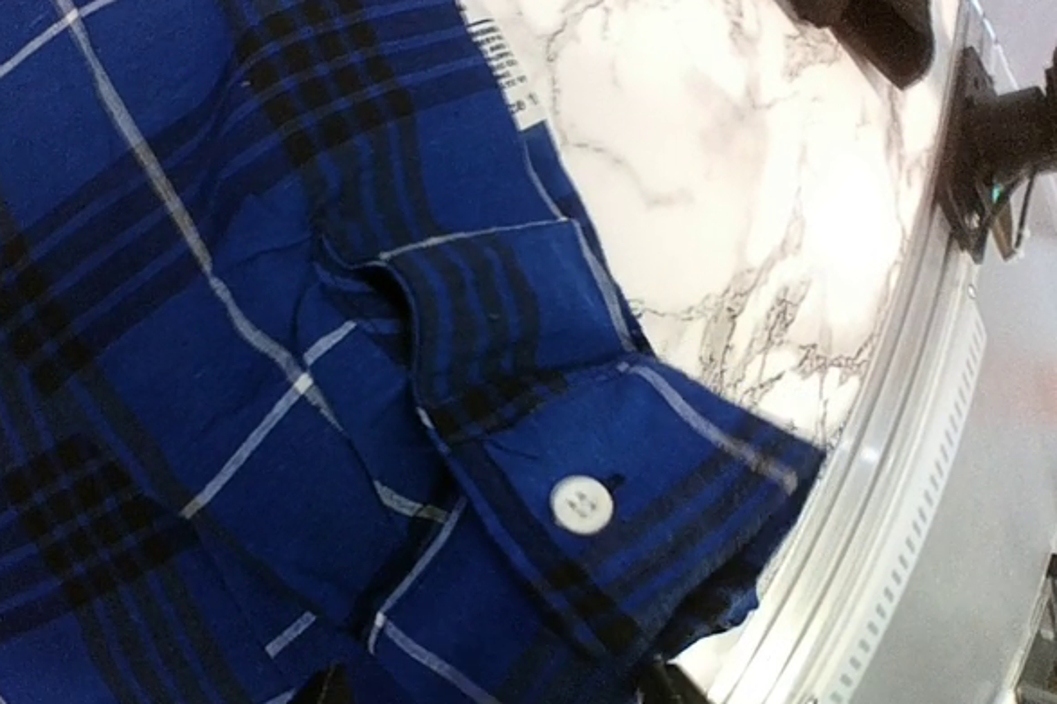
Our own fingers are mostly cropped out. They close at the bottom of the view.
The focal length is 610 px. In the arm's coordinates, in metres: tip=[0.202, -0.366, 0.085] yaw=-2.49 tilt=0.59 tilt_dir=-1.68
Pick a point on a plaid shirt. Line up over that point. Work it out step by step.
Plaid shirt: at (271, 330)
Where the gripper would land: (388, 575)
Offset right in the image ≈ -0.029 m
Offset up in the image ≈ 0.065 m
Image right, in the arm's axes = (cos(yaw), sin(yaw)) = (cos(-2.49), sin(-2.49)) = (-0.795, -0.606)
Image up, in the arm's axes = (-sin(yaw), cos(yaw)) = (0.606, -0.795)
Move = offset right · image right + offset up · image up = -0.029 · (-0.795, -0.606) + 0.065 · (0.606, -0.795) = (0.062, -0.034) m
New position = tip + move = (0.202, -0.366) + (0.062, -0.034) = (0.264, -0.400) m
Distance to move = √(0.062² + (-0.034)²) = 0.071 m
Lined up before moving (within 0.02 m)? 0.071 ≥ 0.02, so no
